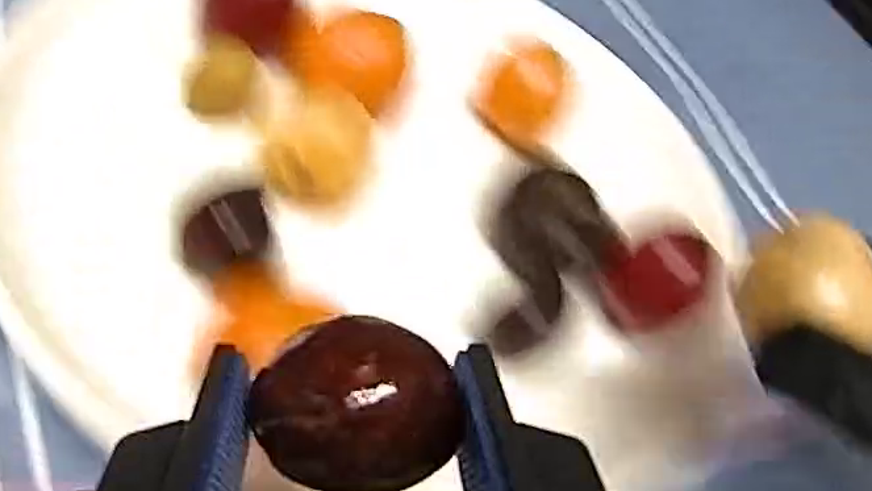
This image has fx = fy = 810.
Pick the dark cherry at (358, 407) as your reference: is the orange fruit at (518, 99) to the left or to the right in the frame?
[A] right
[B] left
A
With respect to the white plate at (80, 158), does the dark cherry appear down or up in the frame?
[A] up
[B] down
B
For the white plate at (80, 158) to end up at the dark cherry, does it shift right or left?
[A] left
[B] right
B
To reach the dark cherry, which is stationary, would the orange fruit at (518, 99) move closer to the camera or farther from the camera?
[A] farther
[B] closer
B
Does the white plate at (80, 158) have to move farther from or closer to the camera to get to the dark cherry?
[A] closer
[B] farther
A
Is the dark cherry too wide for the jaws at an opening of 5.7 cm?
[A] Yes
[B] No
B
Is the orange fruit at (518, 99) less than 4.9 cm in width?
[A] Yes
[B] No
A
